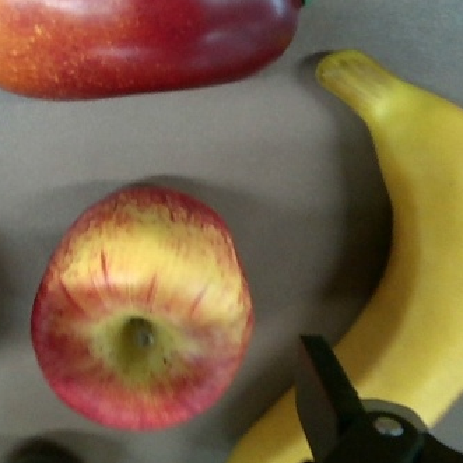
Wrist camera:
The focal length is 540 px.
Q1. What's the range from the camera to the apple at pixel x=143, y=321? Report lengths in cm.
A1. approximately 16.5 cm

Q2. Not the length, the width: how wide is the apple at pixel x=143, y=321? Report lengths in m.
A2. approximately 0.065 m

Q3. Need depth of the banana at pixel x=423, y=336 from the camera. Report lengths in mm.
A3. approximately 185 mm

